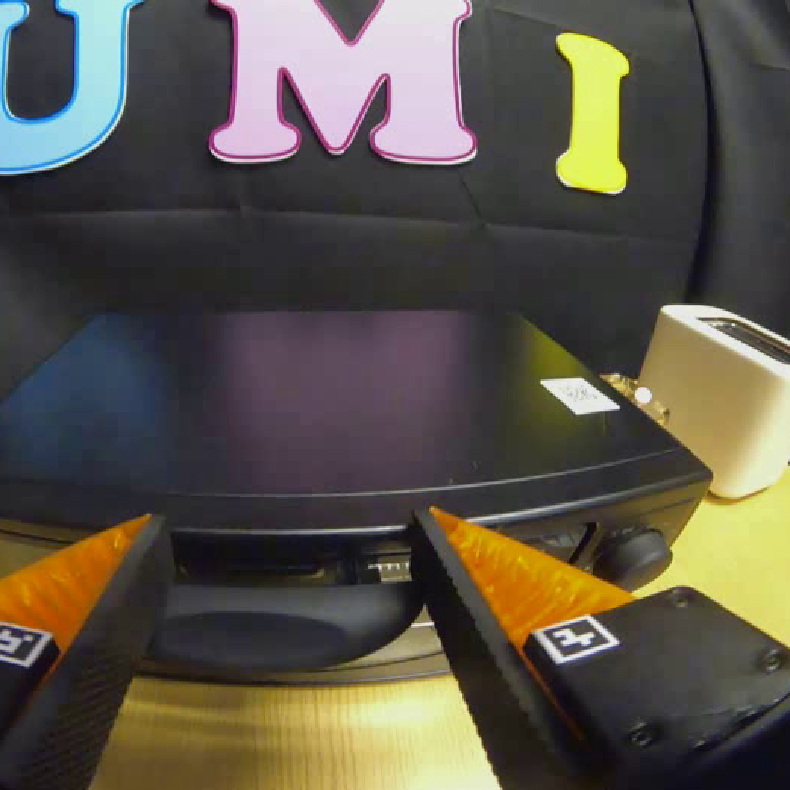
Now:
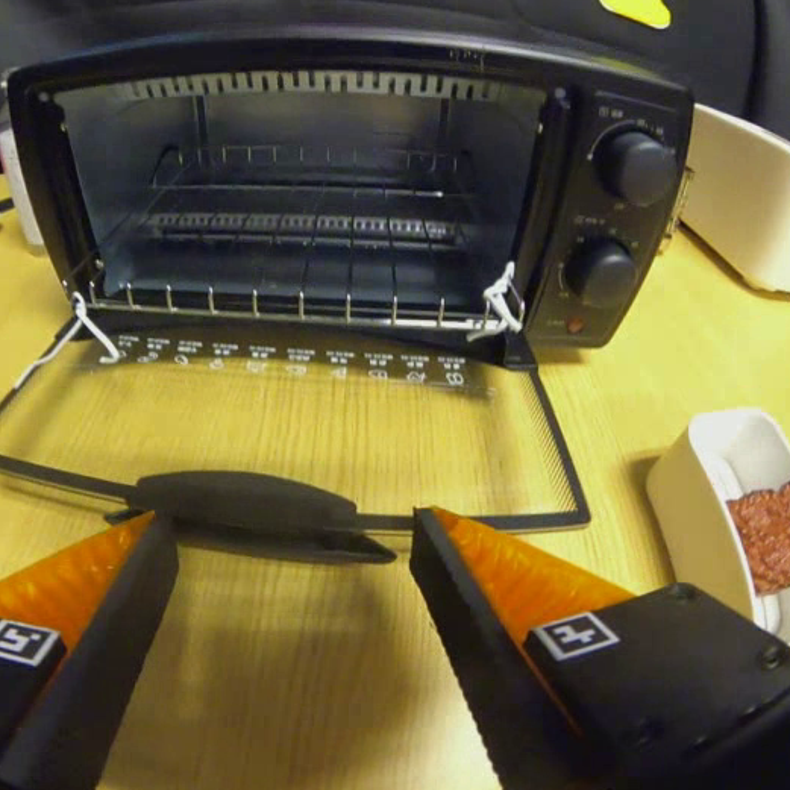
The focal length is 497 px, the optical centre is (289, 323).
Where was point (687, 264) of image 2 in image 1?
hidden
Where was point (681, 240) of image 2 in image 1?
hidden
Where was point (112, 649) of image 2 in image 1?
on the gripper
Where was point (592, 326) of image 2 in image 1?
hidden
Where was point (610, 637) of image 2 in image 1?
on the gripper
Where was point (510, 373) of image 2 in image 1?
hidden
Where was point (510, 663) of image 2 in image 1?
on the gripper
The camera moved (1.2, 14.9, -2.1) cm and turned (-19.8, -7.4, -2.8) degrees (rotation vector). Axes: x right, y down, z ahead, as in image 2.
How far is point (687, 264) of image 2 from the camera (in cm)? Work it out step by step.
Same point in image 1: hidden, so can't triangulate
Estimated depth ≈ 37.5 cm
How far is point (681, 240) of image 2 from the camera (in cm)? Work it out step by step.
Same point in image 1: hidden, so can't triangulate
Estimated depth ≈ 41.5 cm
